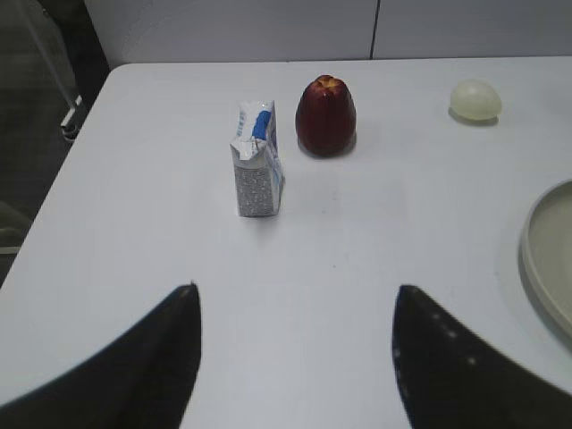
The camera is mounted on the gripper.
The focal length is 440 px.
the dark red fruit at 326,114 camera range: 43.2 centimeters.
camera-to-milk at 258,161 distance: 36.9 centimeters.
range to the surface at 470,307: 35.9 centimeters.
d(the milk at 258,161, the dark red fruit at 326,114): 10.3 centimeters.
camera range to the surface at 117,248: 39.4 centimeters.
the surface at 286,398 or the surface at 46,212 farther away: The surface at 46,212.
nearer of the surface at 340,384 and the surface at 457,239: The surface at 340,384.
depth to the surface at 211,340: 34.0 centimeters.
